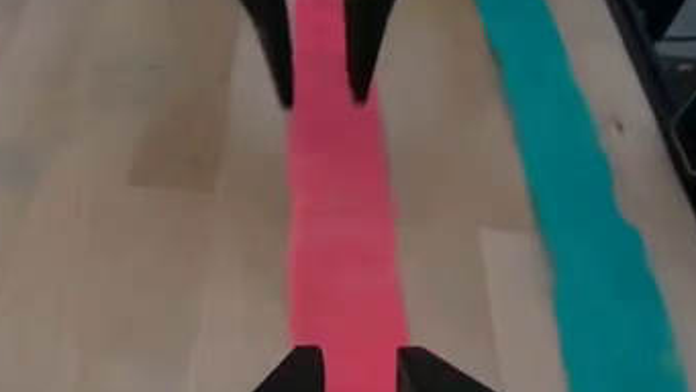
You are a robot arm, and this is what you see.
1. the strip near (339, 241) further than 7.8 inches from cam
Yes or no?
Yes.
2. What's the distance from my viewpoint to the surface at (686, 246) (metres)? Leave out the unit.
0.354
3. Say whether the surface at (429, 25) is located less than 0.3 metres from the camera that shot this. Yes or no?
No.
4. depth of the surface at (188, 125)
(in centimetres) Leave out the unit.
35.9
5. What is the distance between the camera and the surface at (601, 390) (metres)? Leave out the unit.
0.288
